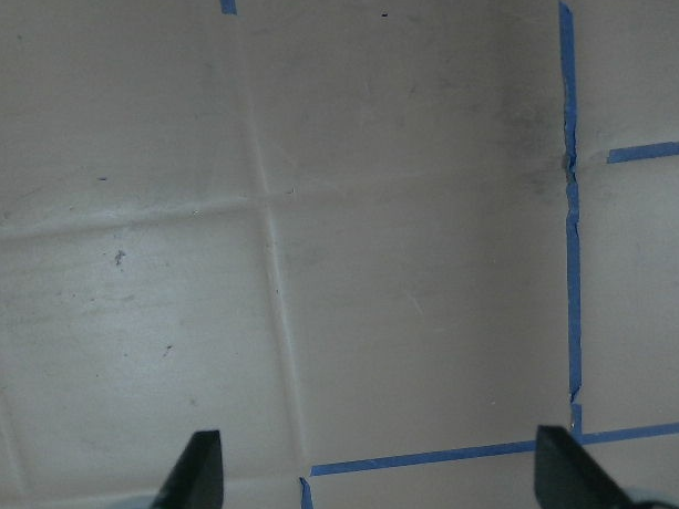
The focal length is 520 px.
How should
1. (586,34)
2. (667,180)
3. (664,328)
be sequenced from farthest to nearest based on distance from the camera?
1. (664,328)
2. (667,180)
3. (586,34)

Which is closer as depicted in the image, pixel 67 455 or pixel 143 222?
pixel 143 222

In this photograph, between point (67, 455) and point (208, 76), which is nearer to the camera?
point (208, 76)

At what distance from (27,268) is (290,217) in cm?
21.7

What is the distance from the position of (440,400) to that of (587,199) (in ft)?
0.664

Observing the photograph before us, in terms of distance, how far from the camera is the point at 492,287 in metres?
0.418

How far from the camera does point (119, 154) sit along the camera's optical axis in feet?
1.292

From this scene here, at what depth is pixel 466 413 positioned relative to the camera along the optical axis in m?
0.443

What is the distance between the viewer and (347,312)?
1.388 ft

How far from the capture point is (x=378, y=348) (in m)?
0.430

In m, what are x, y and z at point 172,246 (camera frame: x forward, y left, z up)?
(0.410, 0.133, 0.007)

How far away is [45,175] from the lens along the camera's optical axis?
39.7 cm

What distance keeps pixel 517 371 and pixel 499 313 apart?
55mm

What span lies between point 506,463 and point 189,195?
1.162 feet

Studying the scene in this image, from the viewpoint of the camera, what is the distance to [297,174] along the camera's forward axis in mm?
398

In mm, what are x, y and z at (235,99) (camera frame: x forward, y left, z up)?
(385, 78, 116)

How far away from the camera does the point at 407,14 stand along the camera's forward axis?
0.372m

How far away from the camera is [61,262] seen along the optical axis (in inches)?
16.24

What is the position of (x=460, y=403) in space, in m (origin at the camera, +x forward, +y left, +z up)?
(0.441, -0.103, -0.128)

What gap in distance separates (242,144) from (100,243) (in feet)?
0.458

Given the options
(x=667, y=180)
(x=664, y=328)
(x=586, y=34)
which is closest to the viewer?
(x=586, y=34)

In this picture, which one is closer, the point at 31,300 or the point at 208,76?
the point at 208,76

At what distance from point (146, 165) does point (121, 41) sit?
0.090m
